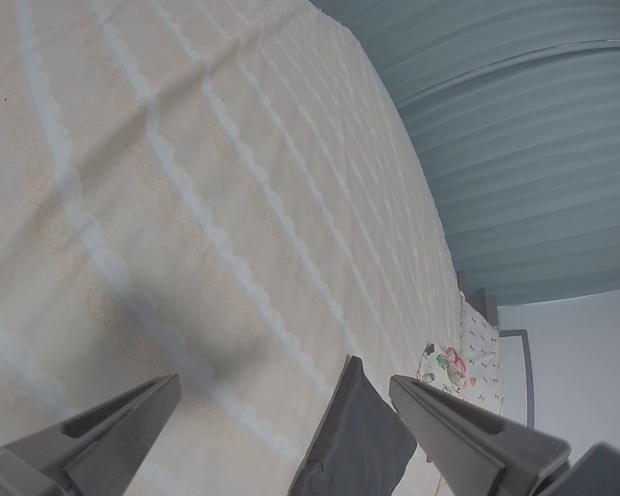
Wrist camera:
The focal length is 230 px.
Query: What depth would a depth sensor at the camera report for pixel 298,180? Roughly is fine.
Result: about 262 millimeters
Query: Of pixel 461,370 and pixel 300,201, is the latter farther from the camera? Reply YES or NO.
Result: NO
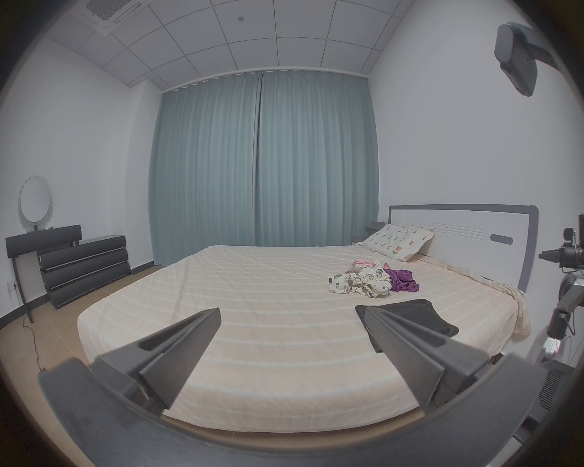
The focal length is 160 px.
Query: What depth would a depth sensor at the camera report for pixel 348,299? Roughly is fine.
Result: about 617 millimeters
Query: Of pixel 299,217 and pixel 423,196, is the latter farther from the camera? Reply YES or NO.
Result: NO
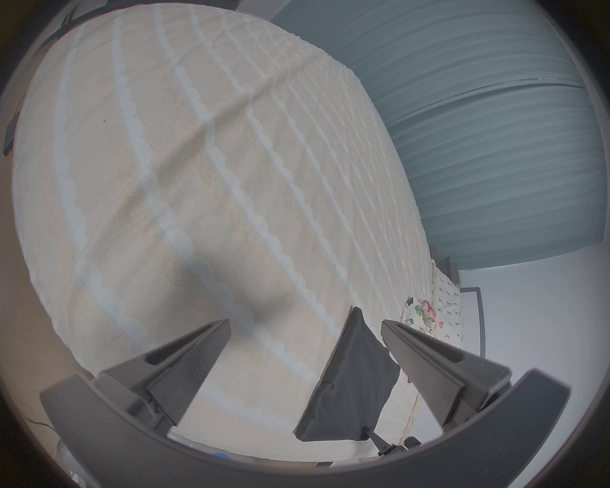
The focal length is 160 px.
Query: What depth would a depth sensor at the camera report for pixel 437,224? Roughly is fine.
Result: about 1325 millimeters
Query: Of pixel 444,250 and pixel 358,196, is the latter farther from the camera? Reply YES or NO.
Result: NO
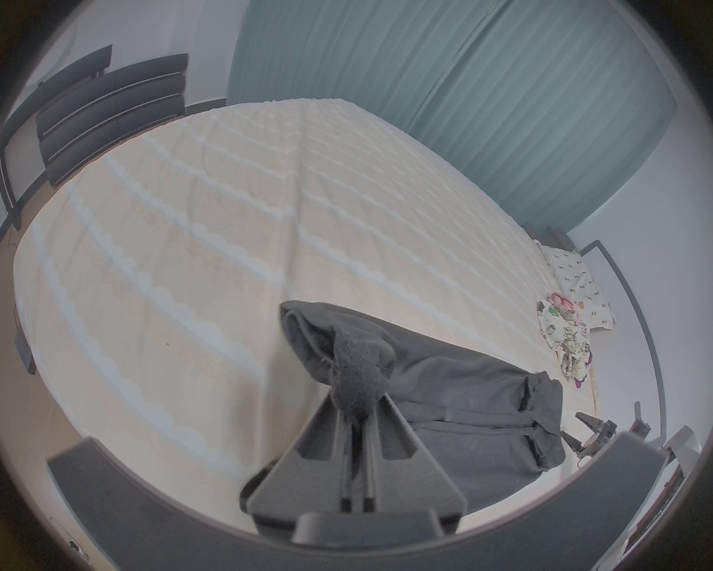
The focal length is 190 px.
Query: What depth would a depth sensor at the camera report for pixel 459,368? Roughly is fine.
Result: about 198 millimeters
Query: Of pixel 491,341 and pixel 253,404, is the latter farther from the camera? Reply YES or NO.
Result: NO
